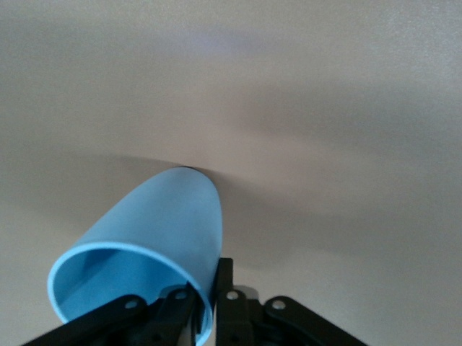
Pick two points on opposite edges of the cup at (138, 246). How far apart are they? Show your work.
Actual size: about 6.6 cm
Edge pixels: (81, 237), (218, 260)
Apparent size = sqrt((218 - 81)^2 + (260 - 237)^2) = 139 px
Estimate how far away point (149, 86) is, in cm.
18.4
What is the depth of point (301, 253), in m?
0.24
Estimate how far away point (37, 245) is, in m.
0.25
